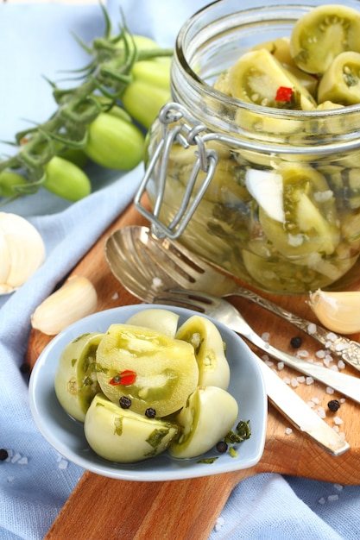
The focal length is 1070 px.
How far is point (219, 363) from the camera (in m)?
0.396
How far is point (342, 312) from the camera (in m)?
0.444
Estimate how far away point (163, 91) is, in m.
0.569
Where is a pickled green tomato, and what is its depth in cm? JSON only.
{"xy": [148, 368], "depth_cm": 37.9}
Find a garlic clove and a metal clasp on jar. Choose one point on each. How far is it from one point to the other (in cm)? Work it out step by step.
Garlic clove: pixel (66, 306), depth ≈ 46.2 cm
Metal clasp on jar: pixel (161, 158), depth ≈ 45.6 cm
Difference across the image ≈ 7.6 cm
Depth difference = 46.2 - 45.6 = 0.6 cm
Straight-line distance = √(difference across the image² + depth difference²) = √(7.6² + 0.6²) = 7.6 cm
